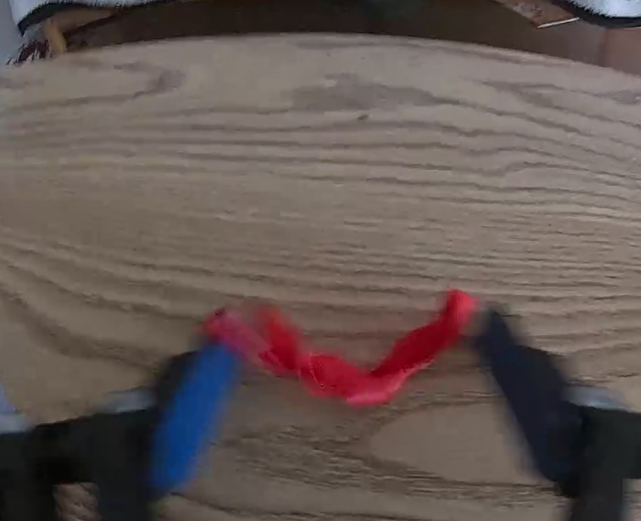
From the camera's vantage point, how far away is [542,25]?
588mm

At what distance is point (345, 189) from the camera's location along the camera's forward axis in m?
0.164

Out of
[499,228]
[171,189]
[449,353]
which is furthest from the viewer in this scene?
[171,189]

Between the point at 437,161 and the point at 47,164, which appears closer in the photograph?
the point at 437,161

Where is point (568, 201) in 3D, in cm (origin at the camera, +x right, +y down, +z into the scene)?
(10.0, -2.2, 15.1)

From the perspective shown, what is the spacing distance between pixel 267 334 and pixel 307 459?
0.138 ft

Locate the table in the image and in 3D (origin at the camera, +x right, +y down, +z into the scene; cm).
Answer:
(359, 187), at (1.5, -2.8, 16.4)

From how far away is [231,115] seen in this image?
0.635ft

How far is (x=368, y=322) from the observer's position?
0.136 m

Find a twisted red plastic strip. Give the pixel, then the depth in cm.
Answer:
(354, 383), 12.2 cm

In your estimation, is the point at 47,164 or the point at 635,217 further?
the point at 47,164

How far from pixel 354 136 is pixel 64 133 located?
0.166 metres

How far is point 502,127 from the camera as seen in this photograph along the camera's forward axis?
0.573 ft

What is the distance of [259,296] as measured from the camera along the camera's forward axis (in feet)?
0.473

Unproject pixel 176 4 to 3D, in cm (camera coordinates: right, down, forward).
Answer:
(-27.8, -45.8, 65.1)

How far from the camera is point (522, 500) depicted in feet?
0.331

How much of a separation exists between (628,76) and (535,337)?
19.0 centimetres

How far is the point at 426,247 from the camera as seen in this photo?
0.484 ft

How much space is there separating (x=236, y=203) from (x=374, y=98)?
8.4cm
